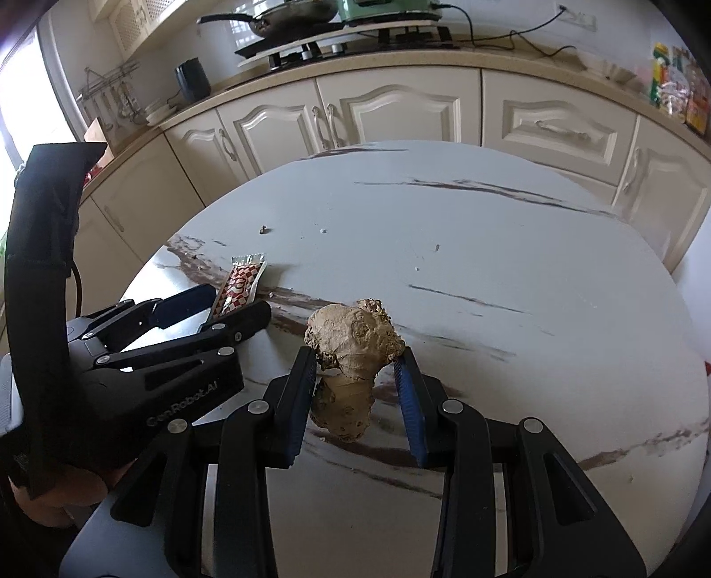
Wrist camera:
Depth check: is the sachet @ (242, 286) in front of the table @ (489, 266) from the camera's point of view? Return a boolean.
false
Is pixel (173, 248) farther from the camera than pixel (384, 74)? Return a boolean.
false
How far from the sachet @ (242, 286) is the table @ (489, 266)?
6.5in
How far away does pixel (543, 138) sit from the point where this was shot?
17.2in
